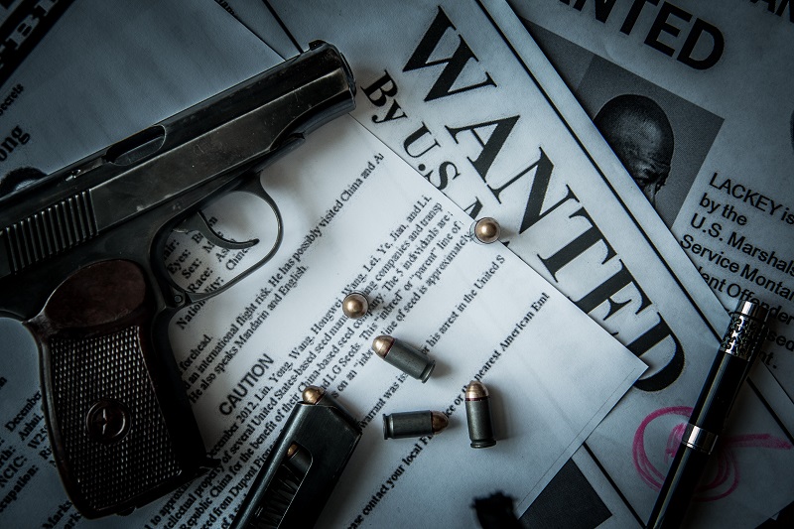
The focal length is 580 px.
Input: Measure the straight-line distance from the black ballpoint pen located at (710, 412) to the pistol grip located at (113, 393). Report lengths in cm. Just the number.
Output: 21.7
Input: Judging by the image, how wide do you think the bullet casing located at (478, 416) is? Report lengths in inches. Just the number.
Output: 0.4
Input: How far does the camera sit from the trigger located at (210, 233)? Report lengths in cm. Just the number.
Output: 20.5
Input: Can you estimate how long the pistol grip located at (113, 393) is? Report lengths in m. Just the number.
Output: 0.079
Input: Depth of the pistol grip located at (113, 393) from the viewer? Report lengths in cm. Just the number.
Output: 18.7
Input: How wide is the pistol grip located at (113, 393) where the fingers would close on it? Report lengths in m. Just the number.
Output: 0.045
